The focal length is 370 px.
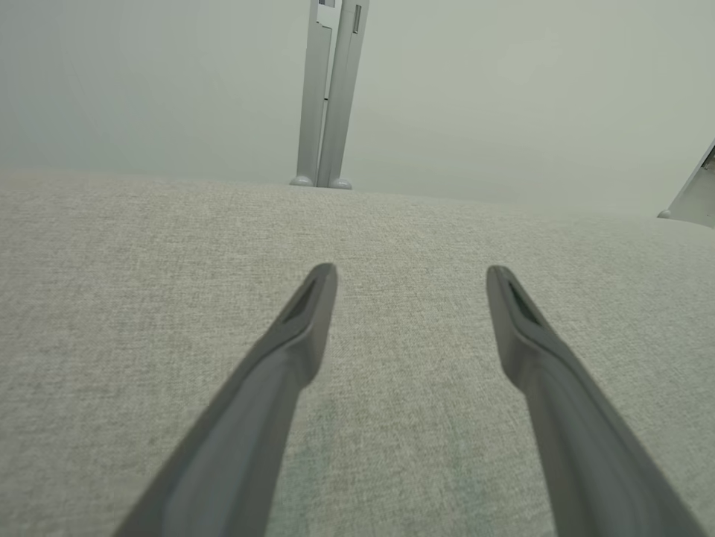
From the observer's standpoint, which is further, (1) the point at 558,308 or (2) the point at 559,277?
(2) the point at 559,277

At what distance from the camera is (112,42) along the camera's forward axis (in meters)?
0.459

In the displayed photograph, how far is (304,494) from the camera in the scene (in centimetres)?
11.3

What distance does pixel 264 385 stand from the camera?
0.072 m

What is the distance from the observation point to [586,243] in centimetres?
30.2

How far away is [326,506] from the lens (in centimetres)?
11.1

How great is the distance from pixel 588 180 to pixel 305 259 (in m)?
0.845

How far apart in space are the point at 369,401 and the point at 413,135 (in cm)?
57.1

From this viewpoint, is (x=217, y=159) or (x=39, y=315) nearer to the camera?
(x=39, y=315)

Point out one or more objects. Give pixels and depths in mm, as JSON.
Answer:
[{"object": "grey post", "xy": [337, 92], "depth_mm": 555}]

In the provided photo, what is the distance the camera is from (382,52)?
0.533m

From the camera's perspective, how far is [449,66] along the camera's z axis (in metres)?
0.565

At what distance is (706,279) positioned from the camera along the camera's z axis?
0.939 ft

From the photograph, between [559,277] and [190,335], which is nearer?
[190,335]

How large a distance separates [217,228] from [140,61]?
0.402 meters

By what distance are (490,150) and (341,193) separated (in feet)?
1.588

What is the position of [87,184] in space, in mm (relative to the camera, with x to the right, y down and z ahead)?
(-174, -54, 248)

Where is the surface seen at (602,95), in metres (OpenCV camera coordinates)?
(0.492, -0.349, 0.660)
